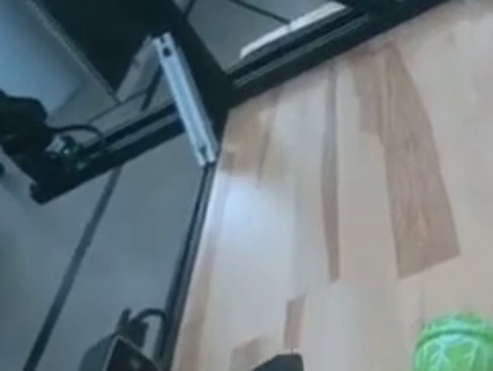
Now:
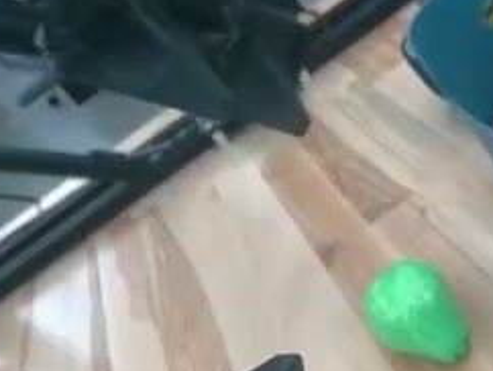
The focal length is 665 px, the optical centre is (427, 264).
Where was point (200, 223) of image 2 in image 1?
[434, 62]
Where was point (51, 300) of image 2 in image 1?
[293, 106]
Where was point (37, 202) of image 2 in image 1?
[287, 23]
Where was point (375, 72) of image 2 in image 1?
out of view
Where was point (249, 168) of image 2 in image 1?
[489, 21]
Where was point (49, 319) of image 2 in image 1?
[289, 120]
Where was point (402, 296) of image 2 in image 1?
out of view
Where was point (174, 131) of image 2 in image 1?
out of view
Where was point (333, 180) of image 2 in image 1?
out of view
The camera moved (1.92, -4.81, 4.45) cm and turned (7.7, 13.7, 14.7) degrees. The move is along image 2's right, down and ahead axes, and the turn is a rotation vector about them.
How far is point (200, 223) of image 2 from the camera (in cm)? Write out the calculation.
Same point in image 1: (434, 62)
Lens distortion: small
Corrected for the turn = (434, 62) rotated by (-7.7, -13.7, -14.7) degrees = (235, 176)
Shift in y = 176 − 223 = -47 px
Pixels from centre = 176 − 264 = -88 px
Depth = (focal length × move down − pixels from centre × move ahead) / shift = (665 × (-4.81) − (-88) × 4.45) / (-47) = (-3198.65 − (-391.6)) / (-47) = -2807.05 / (-47) = 59.7 cm
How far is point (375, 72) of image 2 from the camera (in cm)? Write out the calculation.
Same point in image 1: out of view, so can't triangulate
Depth by eye ≈ 63.2 cm
